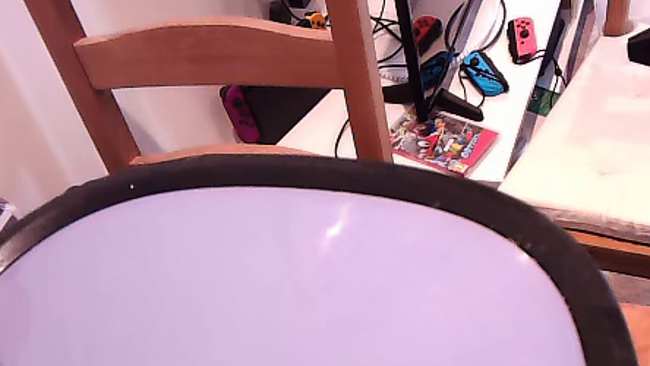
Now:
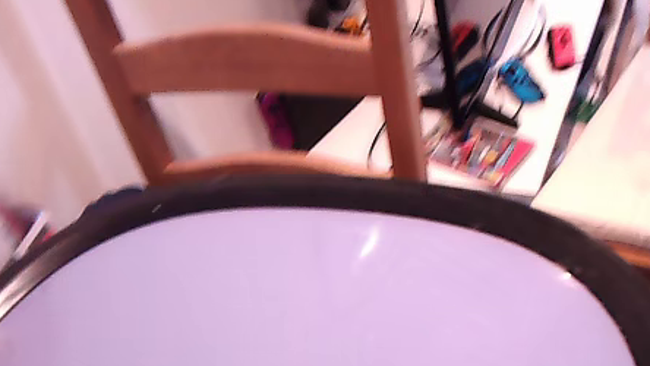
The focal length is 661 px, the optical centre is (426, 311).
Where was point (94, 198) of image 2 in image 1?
[60, 191]
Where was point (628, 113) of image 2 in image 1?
[587, 103]
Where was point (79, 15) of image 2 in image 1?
[41, 11]
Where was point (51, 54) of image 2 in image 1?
[13, 52]
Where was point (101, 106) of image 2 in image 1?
[65, 102]
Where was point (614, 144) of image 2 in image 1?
[574, 133]
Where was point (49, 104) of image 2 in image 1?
[12, 101]
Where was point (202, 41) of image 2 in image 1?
[165, 35]
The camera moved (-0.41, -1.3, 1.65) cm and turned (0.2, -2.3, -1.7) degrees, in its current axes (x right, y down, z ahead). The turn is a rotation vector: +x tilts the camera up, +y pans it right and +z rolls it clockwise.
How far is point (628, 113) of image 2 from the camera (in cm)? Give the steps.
Match in image 1: (587, 103)
Lens distortion: small
Corrected for the turn = (587, 103) rotated by (-0.2, 2.3, 1.7) degrees = (621, 109)
Disparity in x = 621 - 628 = -7 px, too small to triangulate
Estimated depth ~ 98.4 cm
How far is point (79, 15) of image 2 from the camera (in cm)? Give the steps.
Match in image 1: (41, 11)
Lens distortion: small
Corrected for the turn = (41, 11) rotated by (-0.2, 2.3, 1.7) degrees = (85, 10)
Disparity in x = 85 - 79 = 6 px, too small to triangulate
Estimated depth ~ 60.0 cm
